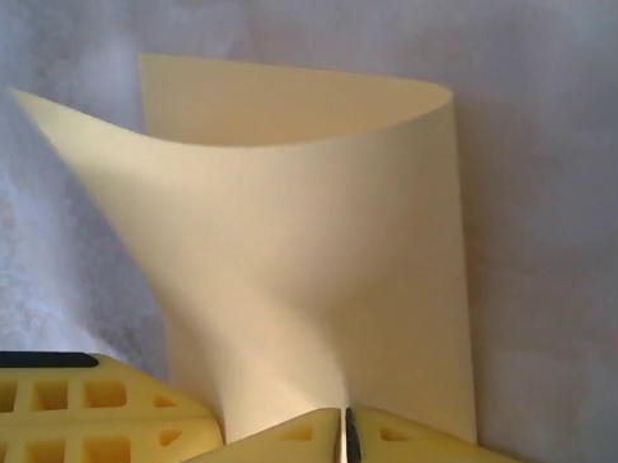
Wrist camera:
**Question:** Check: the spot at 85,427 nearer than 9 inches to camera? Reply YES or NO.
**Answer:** YES.

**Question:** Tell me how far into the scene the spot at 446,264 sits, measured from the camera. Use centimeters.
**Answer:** Approx. 7.2 centimeters.

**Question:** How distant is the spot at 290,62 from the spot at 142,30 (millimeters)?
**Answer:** Approx. 51 millimeters.

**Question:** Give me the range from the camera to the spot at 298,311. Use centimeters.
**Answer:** Approx. 9.7 centimeters.

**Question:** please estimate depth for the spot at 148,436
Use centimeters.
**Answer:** Approx. 12.0 centimeters.

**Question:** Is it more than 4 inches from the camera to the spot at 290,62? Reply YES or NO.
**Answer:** NO.

